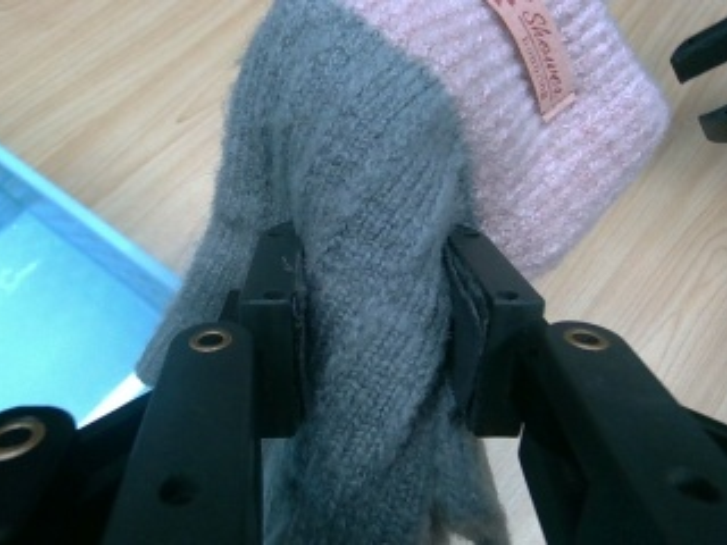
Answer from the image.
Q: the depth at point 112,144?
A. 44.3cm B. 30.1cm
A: B
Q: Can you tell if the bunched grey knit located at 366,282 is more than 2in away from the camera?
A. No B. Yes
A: B
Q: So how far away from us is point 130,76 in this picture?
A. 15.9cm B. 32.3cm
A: B
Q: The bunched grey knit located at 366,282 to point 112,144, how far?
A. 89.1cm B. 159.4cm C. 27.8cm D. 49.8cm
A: C
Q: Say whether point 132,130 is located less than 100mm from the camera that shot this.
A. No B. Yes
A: A
